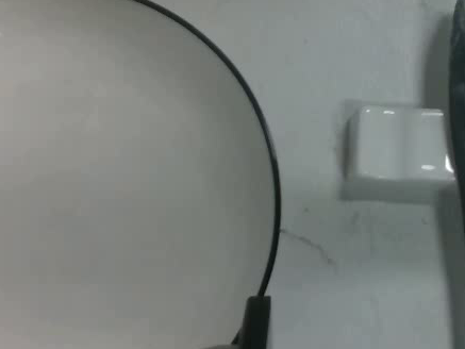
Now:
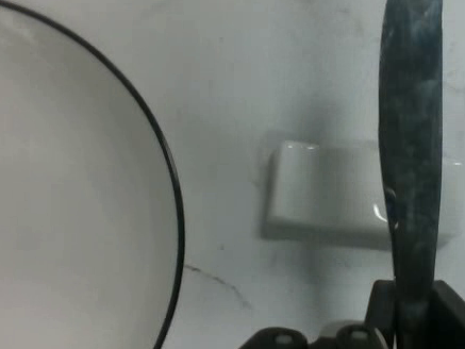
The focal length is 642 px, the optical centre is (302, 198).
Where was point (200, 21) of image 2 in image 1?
[275, 3]
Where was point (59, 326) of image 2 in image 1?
[161, 286]
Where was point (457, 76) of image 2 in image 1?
out of view
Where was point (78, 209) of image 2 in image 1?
[173, 178]
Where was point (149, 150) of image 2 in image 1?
[237, 121]
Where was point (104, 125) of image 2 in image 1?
[194, 100]
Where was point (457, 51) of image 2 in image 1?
out of view
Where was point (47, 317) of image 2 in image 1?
[150, 278]
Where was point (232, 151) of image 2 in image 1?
[311, 120]
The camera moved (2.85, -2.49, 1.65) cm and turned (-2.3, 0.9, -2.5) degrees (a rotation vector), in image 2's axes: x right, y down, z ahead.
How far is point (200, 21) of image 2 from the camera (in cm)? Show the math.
In image 1: (275, 3)
Lens distortion: small
Corrected for the turn = (275, 3) rotated by (2.3, -0.9, 2.5) degrees = (274, -27)
Shift in x = 274 - 200 = 74 px
Pixels from centre = 274 - 302 = -28 px
Depth = (focal length × move right - pixels from centre × move ahead) / shift = (642 × 2.85 - (-28) × 1.65) / 74 = (1829.7 - (-46.2)) / 74 = 1875.9 / 74 = 25.4 cm
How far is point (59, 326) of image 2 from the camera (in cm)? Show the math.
In image 1: (161, 286)
Lens distortion: small
Corrected for the turn = (161, 286) rotated by (2.3, -0.9, 2.5) degrees = (148, 254)
Shift in x = 148 - 59 = 89 px
Pixels from centre = 148 - 302 = -154 px
Depth = (focal length × move right - pixels from centre × move ahead) / shift = (642 × 2.85 - (-154) × 1.65) / 89 = (1829.7 - (-254.1)) / 89 = 2083.8 / 89 = 23.4 cm
